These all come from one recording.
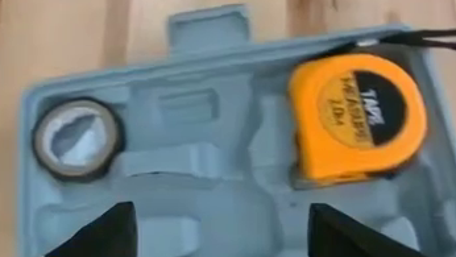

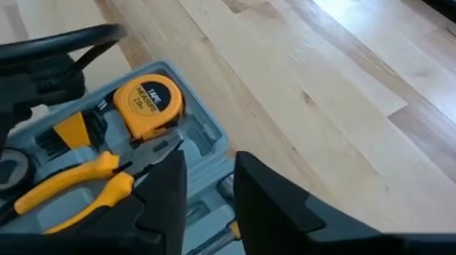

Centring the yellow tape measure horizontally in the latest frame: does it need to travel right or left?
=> Right.
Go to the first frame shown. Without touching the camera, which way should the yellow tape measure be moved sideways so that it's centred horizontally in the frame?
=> Left.
